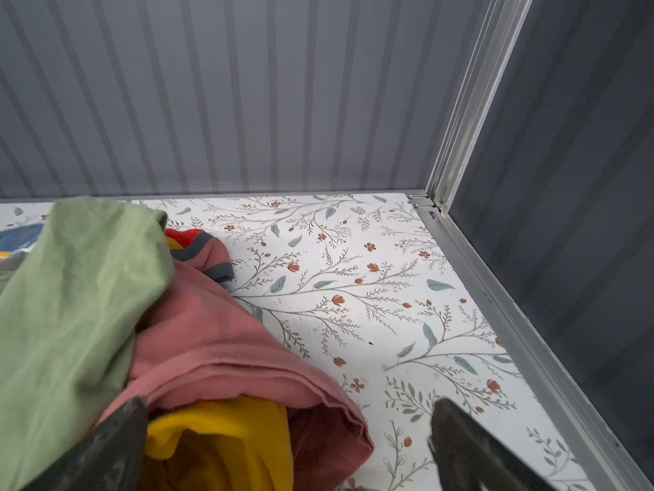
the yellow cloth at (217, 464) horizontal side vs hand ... left
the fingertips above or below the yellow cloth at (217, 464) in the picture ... above
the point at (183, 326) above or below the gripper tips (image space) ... above
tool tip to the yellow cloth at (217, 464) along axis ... 4 cm
